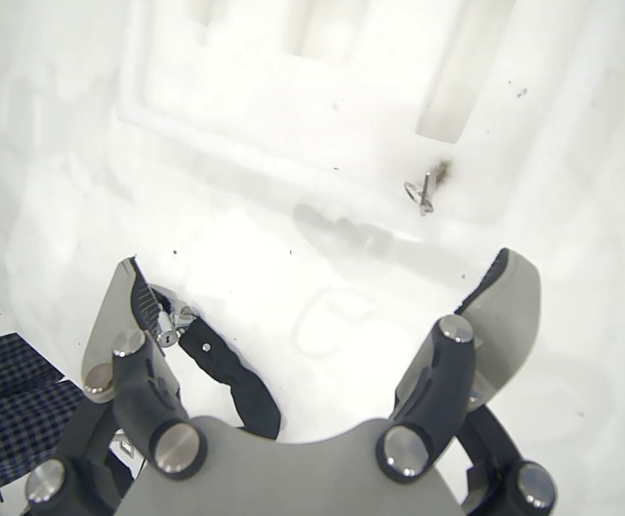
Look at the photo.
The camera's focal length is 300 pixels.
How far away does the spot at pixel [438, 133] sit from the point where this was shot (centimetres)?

~16.1 centimeters

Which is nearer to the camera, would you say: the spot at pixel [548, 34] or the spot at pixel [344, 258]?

the spot at pixel [548, 34]

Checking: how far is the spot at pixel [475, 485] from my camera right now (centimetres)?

~8.0 centimeters

